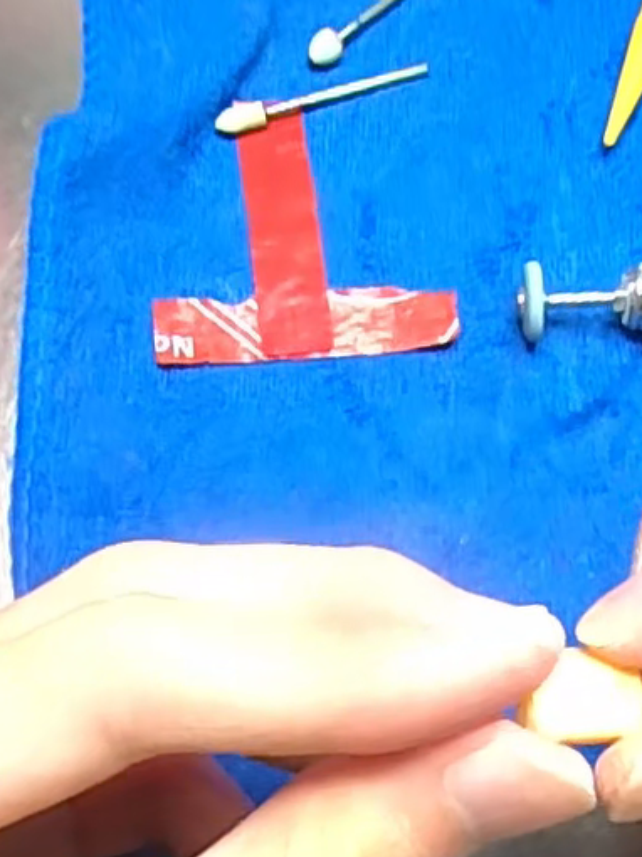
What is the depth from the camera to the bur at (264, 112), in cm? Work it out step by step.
Edge pixels: (214, 129), (426, 63)
Real span across the line of sight ≈ 4.6 cm
Span in pixels = √((426 - 214)² + (129 - 63)²) = 222 px
Focal length ≈ 1040 px
Depth = focal length · real span / span in pixels = 1040 · 4.6 / 222 = 21.5 cm
